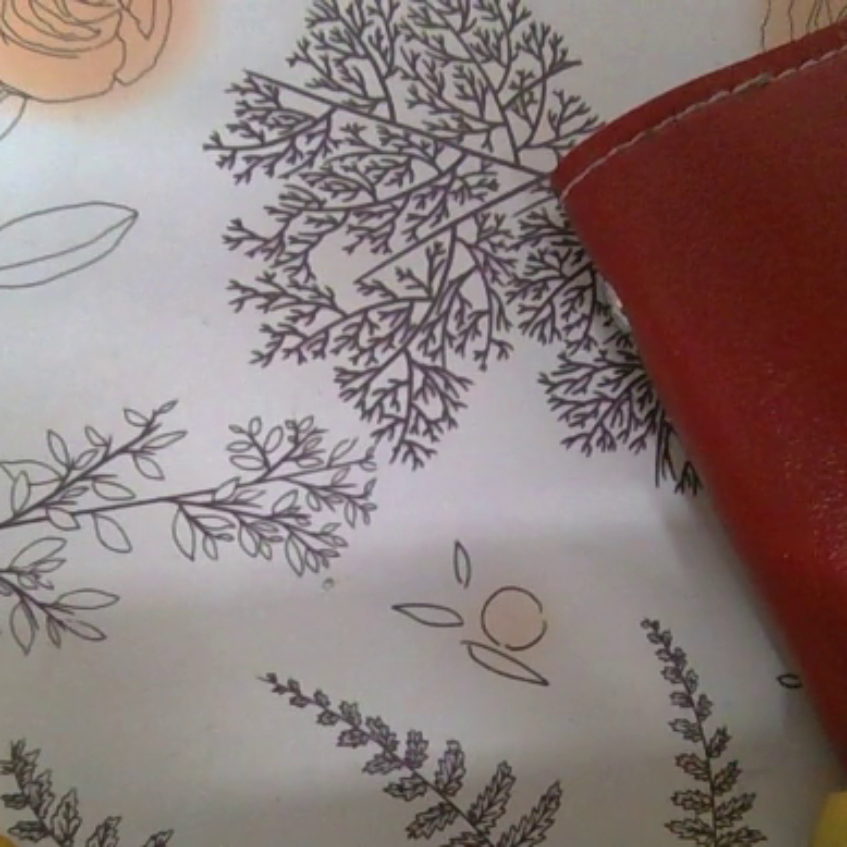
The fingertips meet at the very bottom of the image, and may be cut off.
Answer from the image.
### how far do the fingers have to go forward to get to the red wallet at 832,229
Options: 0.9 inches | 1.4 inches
0.9 inches

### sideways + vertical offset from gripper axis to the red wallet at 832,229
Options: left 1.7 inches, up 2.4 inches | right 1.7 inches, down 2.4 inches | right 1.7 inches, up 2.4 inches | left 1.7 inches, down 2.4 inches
right 1.7 inches, up 2.4 inches

